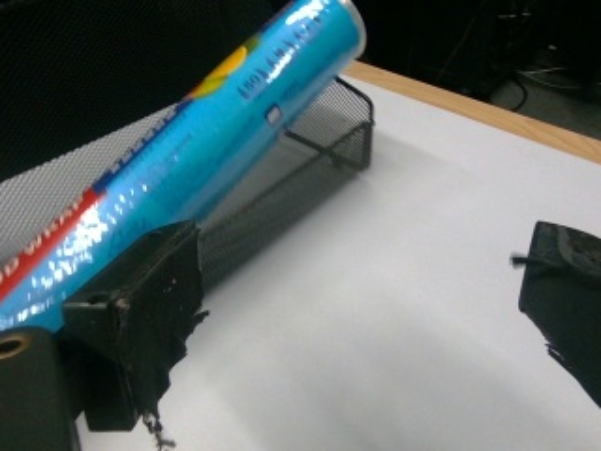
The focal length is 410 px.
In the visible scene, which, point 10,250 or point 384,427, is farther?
point 10,250

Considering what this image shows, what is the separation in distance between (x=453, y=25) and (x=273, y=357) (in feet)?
4.904

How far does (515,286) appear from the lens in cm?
26.4

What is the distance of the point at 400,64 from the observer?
5.277 ft

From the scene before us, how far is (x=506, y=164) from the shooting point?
35.3 cm

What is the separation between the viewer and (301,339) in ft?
0.834

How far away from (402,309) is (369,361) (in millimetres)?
43

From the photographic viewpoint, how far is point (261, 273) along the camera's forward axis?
29.4 cm

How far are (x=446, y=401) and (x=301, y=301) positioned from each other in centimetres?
10.6

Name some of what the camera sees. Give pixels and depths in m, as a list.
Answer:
- roll (166, 160): 0.227 m

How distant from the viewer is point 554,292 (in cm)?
8.0

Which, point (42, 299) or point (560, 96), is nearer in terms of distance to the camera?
point (42, 299)

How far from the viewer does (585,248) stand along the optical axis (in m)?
0.077

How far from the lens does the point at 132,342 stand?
2.50 inches

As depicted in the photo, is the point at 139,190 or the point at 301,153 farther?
the point at 301,153

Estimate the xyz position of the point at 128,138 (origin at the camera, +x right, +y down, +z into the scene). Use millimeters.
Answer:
(-175, -89, 424)

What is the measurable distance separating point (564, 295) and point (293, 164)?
317 millimetres

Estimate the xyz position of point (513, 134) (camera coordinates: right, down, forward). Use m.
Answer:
(0.206, -0.088, 0.383)
